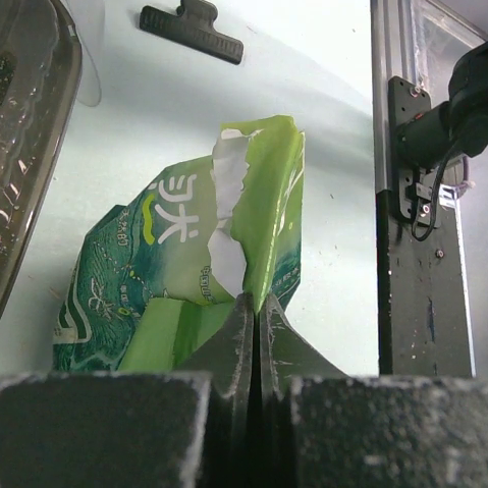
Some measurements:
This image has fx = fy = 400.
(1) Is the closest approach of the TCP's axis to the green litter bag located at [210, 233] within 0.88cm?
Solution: no
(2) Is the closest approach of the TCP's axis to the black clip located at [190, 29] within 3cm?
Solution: no
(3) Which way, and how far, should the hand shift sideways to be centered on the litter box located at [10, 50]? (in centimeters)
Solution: 13.8 to the left
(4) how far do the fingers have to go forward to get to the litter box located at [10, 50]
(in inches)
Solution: 5.7
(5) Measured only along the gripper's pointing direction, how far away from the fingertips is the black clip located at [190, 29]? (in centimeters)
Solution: 31.7
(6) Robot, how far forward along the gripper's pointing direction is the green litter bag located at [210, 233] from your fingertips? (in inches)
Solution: 1.0
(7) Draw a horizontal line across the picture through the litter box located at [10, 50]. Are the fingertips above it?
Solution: no
